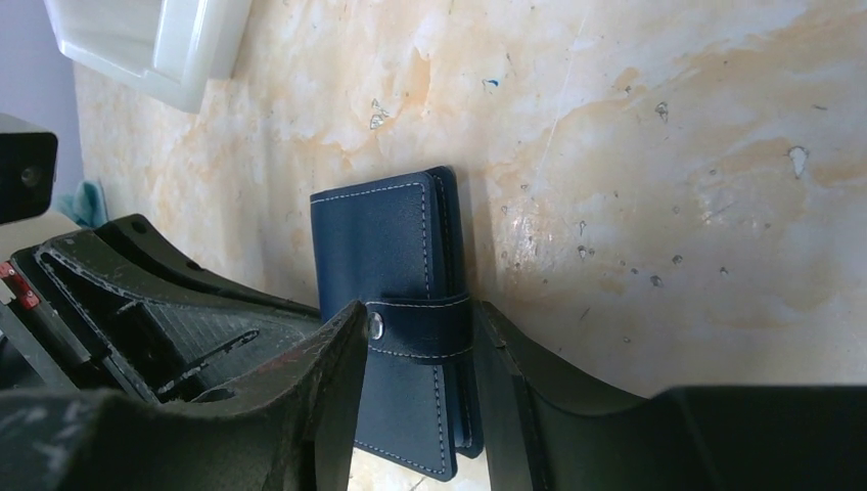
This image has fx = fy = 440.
Query: how far left-right is the wallet relative to the hand
Tell me briefly.
Result: Something like 1.2 centimetres to the left.
Query: Say the depth of the wallet. Answer in a sentence.
Result: The depth is 15.6 centimetres.
